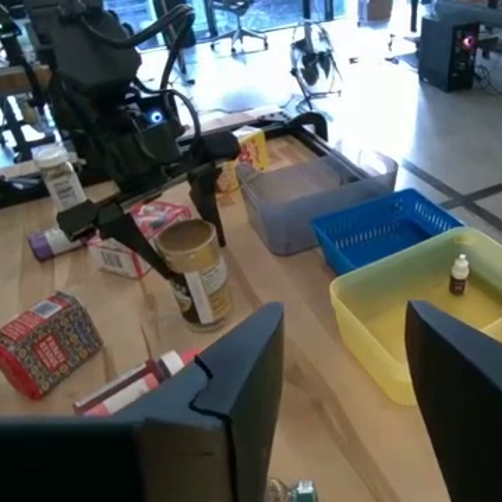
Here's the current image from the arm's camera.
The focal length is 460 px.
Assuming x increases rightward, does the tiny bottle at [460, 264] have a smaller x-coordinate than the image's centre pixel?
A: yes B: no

B

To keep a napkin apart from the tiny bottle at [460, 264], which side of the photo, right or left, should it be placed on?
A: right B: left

B

